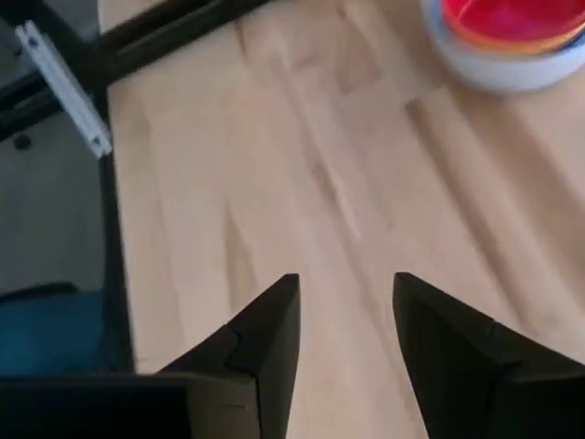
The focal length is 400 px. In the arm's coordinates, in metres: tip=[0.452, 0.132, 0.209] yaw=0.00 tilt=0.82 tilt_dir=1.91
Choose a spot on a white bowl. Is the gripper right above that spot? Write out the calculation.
White bowl: at (500, 74)
Spot straight below the gripper: (429, 353)
Offset right in the picture ≈ 0.085 m
Offset up in the picture ≈ 0.218 m
Picture right, in the arm's axes = (cos(yaw), sin(yaw)) = (cos(0.00), sin(0.00)) = (1.000, 0.000)
Picture up, in the arm's axes = (-sin(yaw), cos(yaw)) = (0.000, 1.000)
Move = offset right * picture right + offset up * picture up = 0.085 * (1.000, 0.000) + 0.218 * (0.000, 1.000) = (0.085, 0.218) m
Goal = tip + move = (0.452, 0.132) + (0.085, 0.218) = (0.537, 0.350) m
Distance to move = sqrt(0.085^2 + 0.218^2) = 0.234 m
Lined up (within 0.02 m)? 0.234 >= 0.02, so no
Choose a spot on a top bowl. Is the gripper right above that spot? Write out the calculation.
Top bowl: at (506, 20)
Spot straight below the gripper: (429, 353)
Offset right in the picture ≈ 0.098 m
Offset up in the picture ≈ 0.267 m
Picture right, in the arm's axes = (cos(yaw), sin(yaw)) = (cos(0.00), sin(0.00)) = (1.000, 0.000)
Picture up, in the arm's axes = (-sin(yaw), cos(yaw)) = (0.000, 1.000)
Move = offset right * picture right + offset up * picture up = 0.098 * (1.000, 0.000) + 0.267 * (0.000, 1.000) = (0.098, 0.267) m
Goal = tip + move = (0.452, 0.132) + (0.098, 0.267) = (0.550, 0.399) m
Distance to move = sqrt(0.098^2 + 0.267^2) = 0.284 m
Lined up (within 0.02 m)? 0.284 >= 0.02, so no
